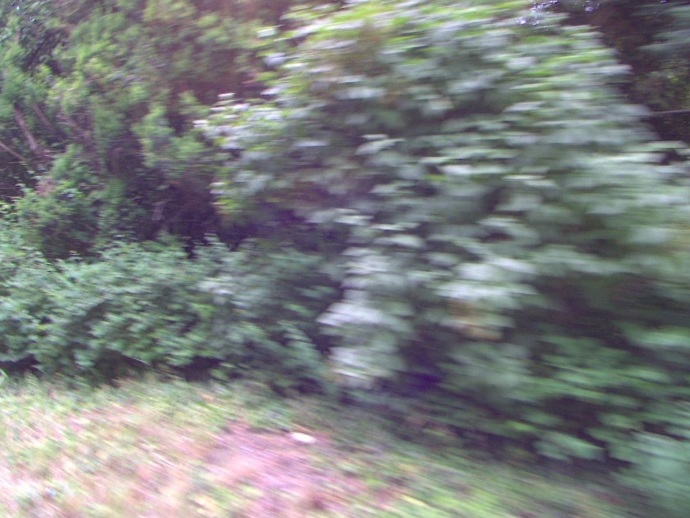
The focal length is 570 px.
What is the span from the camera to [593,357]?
282cm

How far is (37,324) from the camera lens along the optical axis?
5.17m

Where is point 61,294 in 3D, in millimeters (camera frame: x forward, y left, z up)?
(4354, 2173, -266)

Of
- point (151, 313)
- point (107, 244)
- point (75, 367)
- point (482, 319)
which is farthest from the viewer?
point (107, 244)

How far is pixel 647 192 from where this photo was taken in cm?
238

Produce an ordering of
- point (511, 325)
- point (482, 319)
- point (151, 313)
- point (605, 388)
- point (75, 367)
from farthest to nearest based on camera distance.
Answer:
point (75, 367), point (151, 313), point (511, 325), point (605, 388), point (482, 319)

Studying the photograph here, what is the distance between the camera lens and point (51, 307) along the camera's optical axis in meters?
4.53

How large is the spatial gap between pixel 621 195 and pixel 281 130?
1824 mm

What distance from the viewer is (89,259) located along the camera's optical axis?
5208 mm

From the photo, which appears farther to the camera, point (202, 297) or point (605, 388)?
point (202, 297)

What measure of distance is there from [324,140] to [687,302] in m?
2.21

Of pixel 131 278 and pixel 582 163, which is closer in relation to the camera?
pixel 582 163

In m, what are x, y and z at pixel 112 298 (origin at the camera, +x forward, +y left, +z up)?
(4.20, 1.72, -0.28)

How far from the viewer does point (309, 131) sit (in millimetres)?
3136

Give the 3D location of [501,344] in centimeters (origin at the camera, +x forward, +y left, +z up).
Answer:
(280, -77, -41)

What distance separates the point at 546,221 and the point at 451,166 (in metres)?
0.48

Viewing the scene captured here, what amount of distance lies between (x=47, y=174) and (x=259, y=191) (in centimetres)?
321

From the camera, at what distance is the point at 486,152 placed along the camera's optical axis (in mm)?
2657

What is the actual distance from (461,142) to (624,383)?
130 centimetres

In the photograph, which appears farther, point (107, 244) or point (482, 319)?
point (107, 244)

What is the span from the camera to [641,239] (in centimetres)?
240

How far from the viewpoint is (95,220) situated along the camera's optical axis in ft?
19.3

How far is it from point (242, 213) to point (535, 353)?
6.32ft
